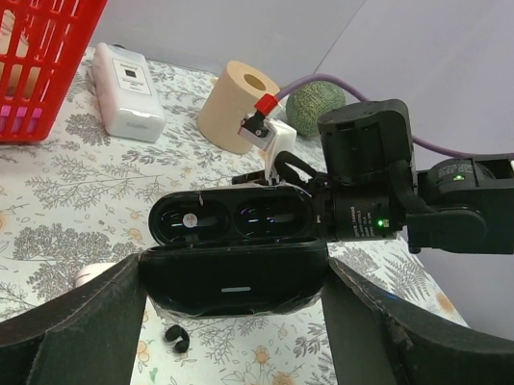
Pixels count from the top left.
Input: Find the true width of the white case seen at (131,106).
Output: 78 millimetres
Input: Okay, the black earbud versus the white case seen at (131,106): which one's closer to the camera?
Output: The black earbud
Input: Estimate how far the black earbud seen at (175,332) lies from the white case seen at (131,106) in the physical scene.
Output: 299 millimetres
